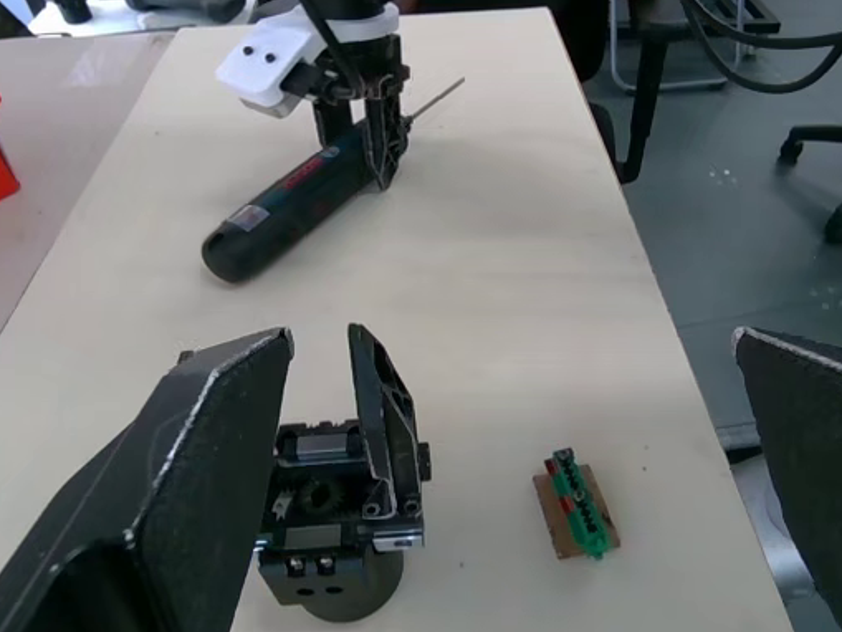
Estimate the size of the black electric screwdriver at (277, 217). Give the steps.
Real size ≈ 12.9 cm
Opposite edges: (211, 270), (365, 150)
Size in the image = sqrt((365 - 211)^2 + (270 - 150)^2) = 195 px
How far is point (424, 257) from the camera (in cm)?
40.7
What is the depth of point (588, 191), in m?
0.451
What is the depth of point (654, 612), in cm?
25.9
